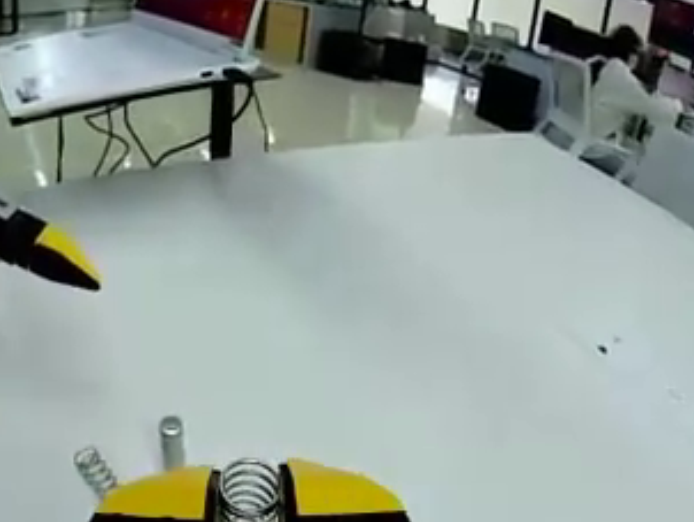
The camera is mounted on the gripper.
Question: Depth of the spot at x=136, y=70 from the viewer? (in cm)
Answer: 43.3 centimetres

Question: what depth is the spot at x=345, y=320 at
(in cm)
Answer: 39.9 centimetres

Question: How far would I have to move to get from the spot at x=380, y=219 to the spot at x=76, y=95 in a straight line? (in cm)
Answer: 35.5 centimetres

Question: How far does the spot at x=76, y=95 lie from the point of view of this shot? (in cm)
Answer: 37.0 centimetres

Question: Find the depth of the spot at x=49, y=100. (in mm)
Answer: 354 millimetres

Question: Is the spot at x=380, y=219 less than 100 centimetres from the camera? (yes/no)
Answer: yes

